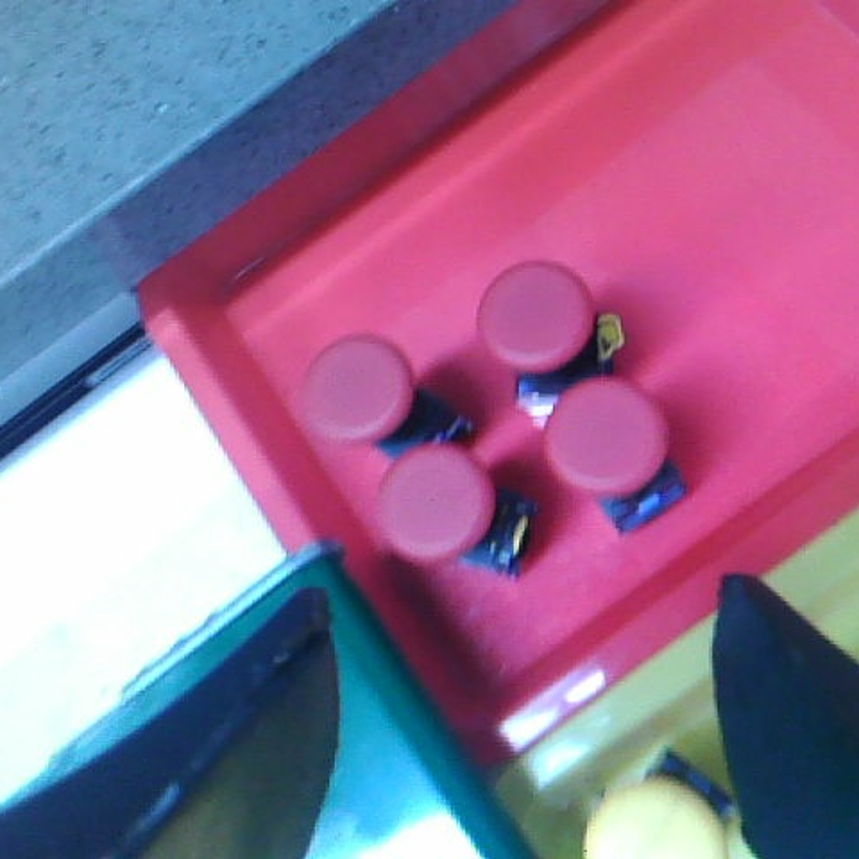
Prompt: Say right or left: which way should the red tray at (x=811, y=235) move to be centred horizontally in this photo?
Response: Left

Prompt: moving the gripper 0.2m forward: do the fingertips end up short of the red tray at (x=811, y=235)? Reply YES or NO.
Response: YES

Prompt: In this image, which way should the gripper move vertically to get farther from the red tray at (x=811, y=235)? Answer up or down.
Response: Down

